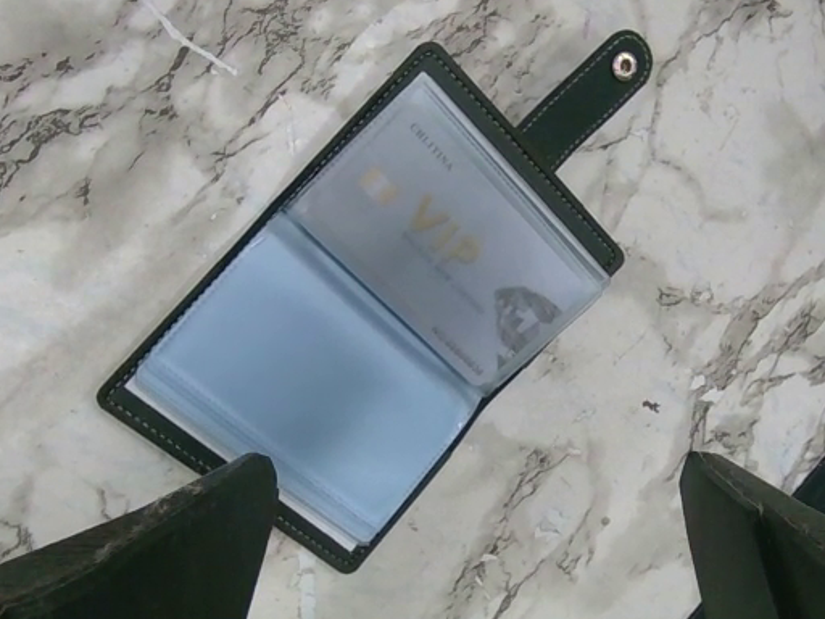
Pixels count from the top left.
Distance of the card holder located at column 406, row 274 from the gripper fingertips?

around 107 mm

Follow the gripper's pointing line: does it get within 50 mm of the greyish credit card?

yes

What depth would a depth sensor at the camera report for the greyish credit card?

around 229 mm

